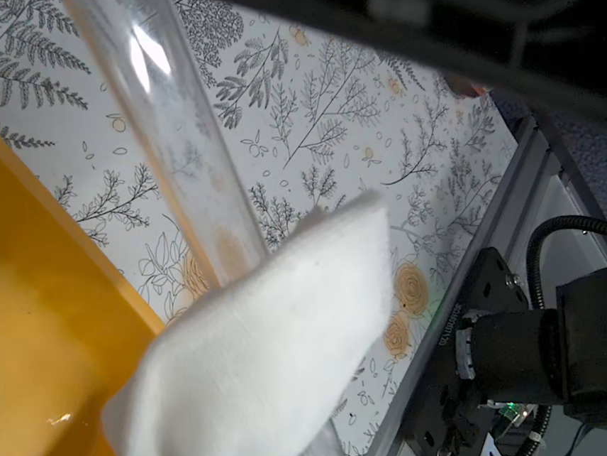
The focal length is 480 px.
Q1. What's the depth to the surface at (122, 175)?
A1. 24.4 centimeters

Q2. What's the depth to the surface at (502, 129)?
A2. 56.8 centimeters

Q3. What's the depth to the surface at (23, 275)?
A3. 18.6 centimeters

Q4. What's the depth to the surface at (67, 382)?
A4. 19.8 centimeters

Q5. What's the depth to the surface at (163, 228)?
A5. 25.5 centimeters

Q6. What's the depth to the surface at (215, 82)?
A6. 30.4 centimeters

